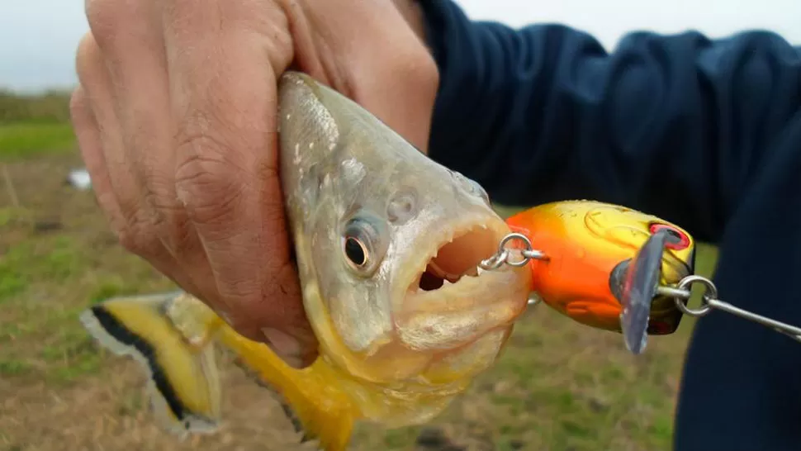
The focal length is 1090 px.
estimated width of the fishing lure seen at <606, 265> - 3 centimeters.
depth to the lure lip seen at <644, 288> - 22 centimeters.
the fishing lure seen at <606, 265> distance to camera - 24 centimeters.
